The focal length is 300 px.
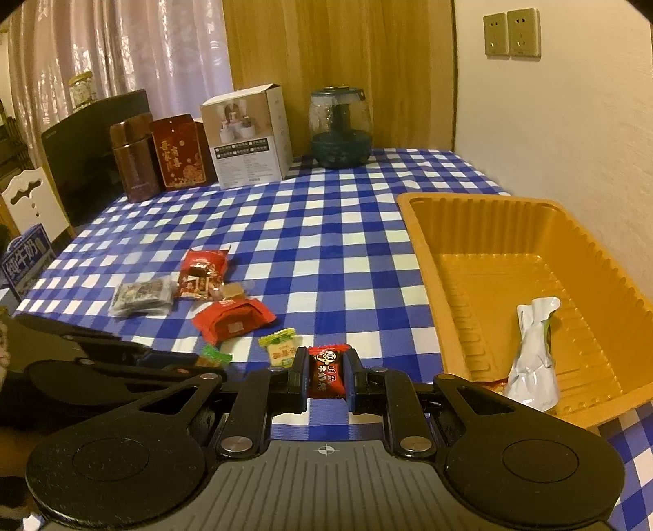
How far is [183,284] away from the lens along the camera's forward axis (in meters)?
0.30

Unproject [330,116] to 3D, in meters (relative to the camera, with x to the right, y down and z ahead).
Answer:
(0.010, -0.313, 0.516)

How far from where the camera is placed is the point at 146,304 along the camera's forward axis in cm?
29.4

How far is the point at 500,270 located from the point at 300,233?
9.96 inches

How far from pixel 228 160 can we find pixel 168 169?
16.3 centimetres

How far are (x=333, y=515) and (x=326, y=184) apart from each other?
1.740 feet

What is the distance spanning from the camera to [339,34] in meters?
0.49

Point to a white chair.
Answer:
[32,204]

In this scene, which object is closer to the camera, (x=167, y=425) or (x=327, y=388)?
(x=167, y=425)

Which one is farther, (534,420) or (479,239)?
(479,239)

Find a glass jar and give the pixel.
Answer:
(340, 130)

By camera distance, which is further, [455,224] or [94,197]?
[94,197]

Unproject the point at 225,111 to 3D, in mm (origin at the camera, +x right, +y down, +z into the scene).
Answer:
(-183, -313, 477)

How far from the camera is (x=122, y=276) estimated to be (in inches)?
14.35

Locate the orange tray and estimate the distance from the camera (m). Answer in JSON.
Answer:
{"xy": [424, 253], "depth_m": 0.227}

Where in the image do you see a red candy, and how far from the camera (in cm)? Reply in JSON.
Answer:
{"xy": [327, 363], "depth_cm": 12.5}

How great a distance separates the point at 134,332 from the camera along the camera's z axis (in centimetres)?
27.9

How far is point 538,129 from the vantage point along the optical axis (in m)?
0.34

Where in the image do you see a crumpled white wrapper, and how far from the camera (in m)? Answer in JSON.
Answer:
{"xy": [533, 355], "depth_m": 0.184}

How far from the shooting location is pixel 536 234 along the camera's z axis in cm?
30.4

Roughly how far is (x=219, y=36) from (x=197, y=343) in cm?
151.5

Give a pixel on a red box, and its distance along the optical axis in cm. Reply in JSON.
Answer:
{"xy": [180, 151], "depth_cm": 55.2}

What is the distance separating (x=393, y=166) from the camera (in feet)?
1.91
